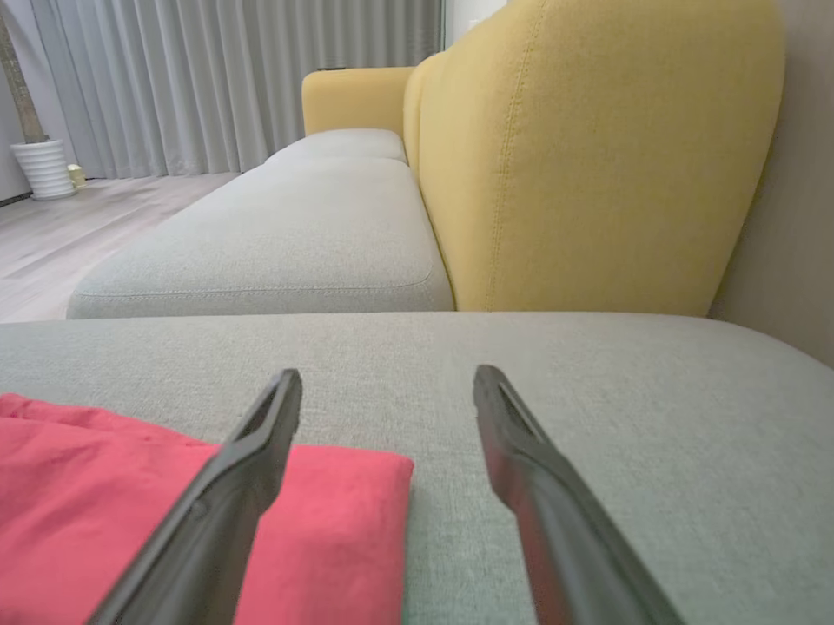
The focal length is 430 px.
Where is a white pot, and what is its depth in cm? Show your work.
Location: (46, 168)
Edges: (25, 175), (66, 163)
Apparent span = √((66 − 25)² + (175 − 163)²) = 43 px
Real span ≈ 27.9 cm
Distance from the camera = focal length × real span / apparent span = 430 × 27.9 / 43 = 279.0 cm
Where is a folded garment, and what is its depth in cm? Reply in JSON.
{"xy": [84, 494], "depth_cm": 17.1}
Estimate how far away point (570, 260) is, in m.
0.488
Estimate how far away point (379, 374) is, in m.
0.304
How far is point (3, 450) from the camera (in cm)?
18.2
